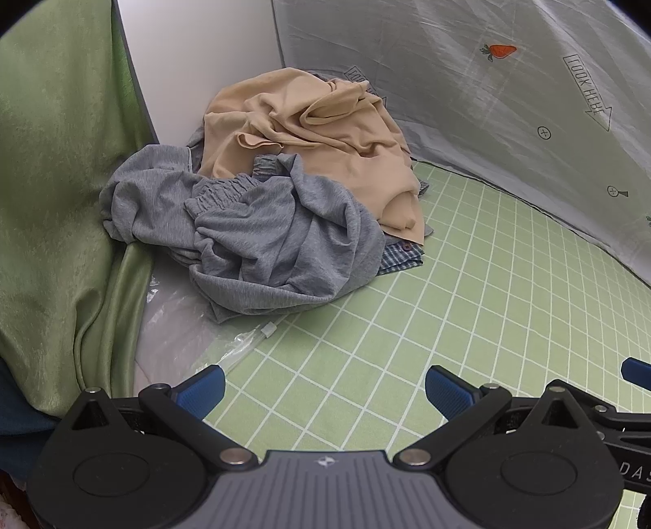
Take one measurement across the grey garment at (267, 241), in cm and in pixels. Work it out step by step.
True span ≈ 19.8 cm
Edge pixels: (191, 279), (354, 199)
Span in pixels = √((354 - 191)² + (279 - 199)²) = 182 px
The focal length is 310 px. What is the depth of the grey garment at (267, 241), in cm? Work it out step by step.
Distance = focal length · true span / span in pixels = 310 · 19.8 / 182 = 33.7 cm
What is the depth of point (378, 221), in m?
0.391
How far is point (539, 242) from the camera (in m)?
0.443
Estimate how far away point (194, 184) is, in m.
0.375
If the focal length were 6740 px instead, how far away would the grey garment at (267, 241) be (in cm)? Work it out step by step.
Distance = focal length · true span / span in pixels = 6740 · 19.8 / 182 = 733.3 cm
